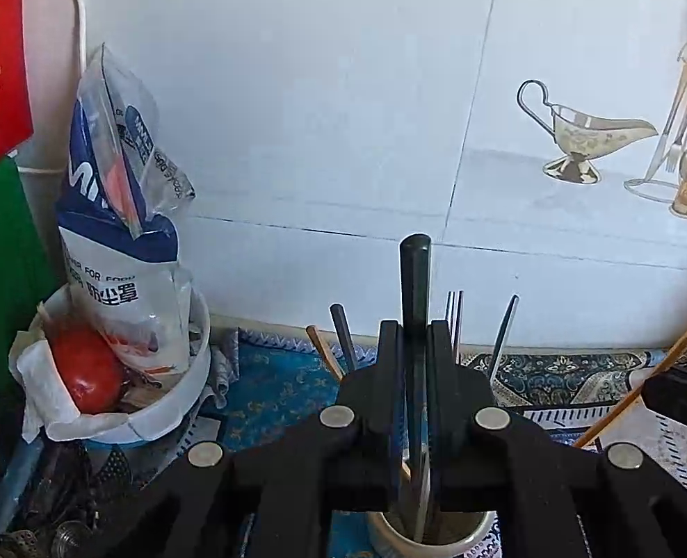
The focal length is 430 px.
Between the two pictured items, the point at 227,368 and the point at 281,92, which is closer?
the point at 281,92

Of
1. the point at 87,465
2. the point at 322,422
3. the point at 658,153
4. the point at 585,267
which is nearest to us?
the point at 322,422

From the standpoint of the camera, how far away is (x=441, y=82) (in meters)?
0.284

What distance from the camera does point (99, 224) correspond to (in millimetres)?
251

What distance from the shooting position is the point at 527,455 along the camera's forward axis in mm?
68

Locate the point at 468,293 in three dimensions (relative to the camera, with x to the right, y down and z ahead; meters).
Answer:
(0.122, 0.016, 0.411)

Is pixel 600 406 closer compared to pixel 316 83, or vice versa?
pixel 316 83

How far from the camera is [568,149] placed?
0.991 ft

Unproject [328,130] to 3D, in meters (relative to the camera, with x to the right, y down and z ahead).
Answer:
(-0.014, -0.115, 0.322)

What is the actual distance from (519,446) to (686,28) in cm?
35.5

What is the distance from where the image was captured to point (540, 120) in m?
0.291

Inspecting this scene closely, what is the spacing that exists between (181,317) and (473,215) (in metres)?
0.258

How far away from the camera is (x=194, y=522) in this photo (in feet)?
0.197

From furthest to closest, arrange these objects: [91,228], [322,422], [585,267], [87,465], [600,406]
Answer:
[600,406] → [585,267] → [87,465] → [91,228] → [322,422]

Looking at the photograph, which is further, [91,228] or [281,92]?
[281,92]

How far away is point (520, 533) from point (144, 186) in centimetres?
25.8

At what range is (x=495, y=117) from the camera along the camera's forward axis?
29.5cm

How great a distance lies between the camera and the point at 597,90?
265mm

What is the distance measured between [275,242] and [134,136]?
175mm

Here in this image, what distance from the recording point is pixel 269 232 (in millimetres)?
392

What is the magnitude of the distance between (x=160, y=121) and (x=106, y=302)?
0.160 m

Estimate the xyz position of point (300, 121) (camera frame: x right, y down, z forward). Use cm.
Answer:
(-3.6, -12.2, 31.9)

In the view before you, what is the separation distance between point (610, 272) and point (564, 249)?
0.221ft
